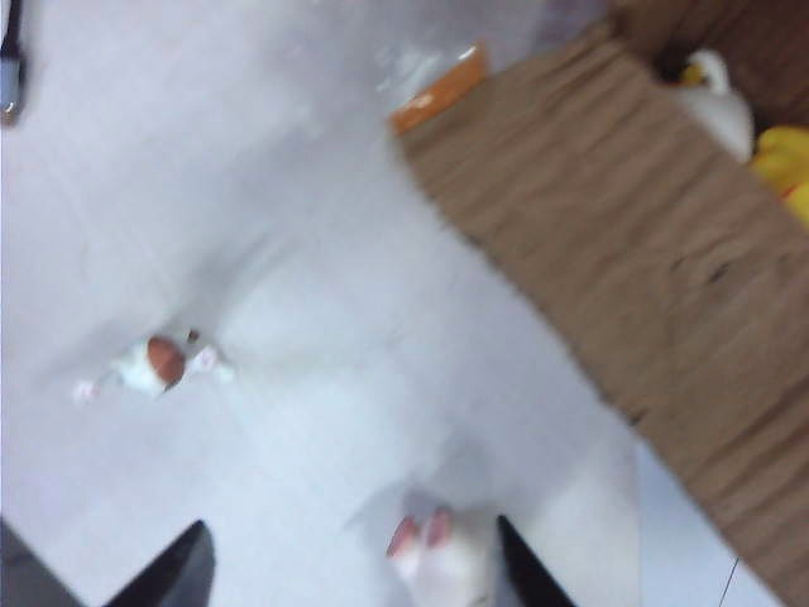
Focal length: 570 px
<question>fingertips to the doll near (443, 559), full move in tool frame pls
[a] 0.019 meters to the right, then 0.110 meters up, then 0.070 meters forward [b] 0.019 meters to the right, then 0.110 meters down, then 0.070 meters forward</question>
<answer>[b]</answer>
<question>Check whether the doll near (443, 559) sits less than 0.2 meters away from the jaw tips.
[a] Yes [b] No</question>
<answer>[a]</answer>
